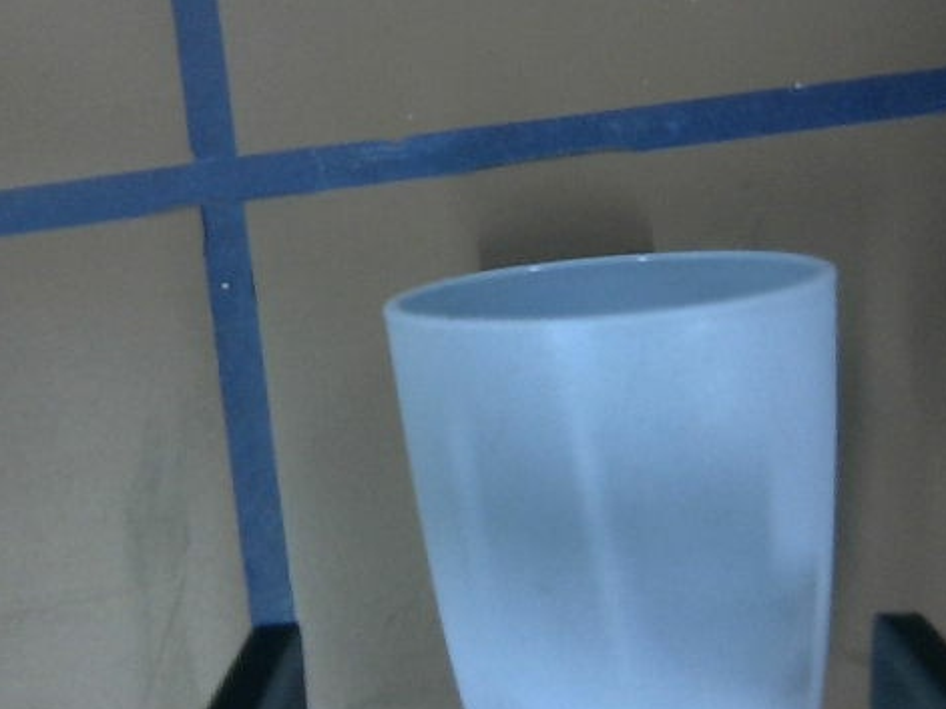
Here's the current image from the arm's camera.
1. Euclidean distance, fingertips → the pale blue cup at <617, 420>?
around 0.047 m
